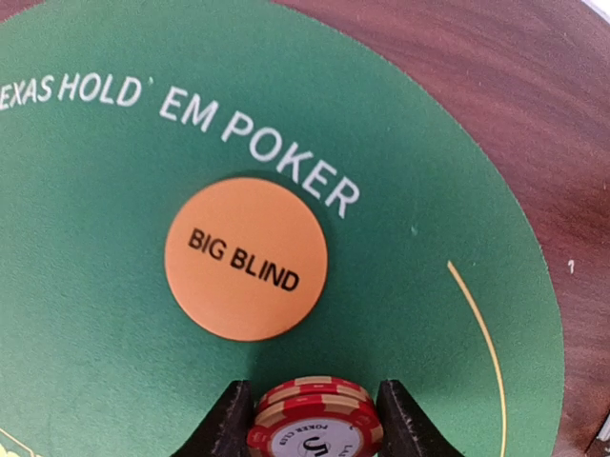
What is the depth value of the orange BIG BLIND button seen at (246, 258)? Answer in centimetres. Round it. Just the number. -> 9
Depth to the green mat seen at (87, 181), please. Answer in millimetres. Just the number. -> 92
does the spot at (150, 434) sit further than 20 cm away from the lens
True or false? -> false
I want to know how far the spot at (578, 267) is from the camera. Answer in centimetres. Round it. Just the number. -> 11
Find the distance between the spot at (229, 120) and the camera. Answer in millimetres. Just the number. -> 97
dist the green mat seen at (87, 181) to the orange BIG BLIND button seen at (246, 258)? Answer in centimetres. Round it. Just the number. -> 6
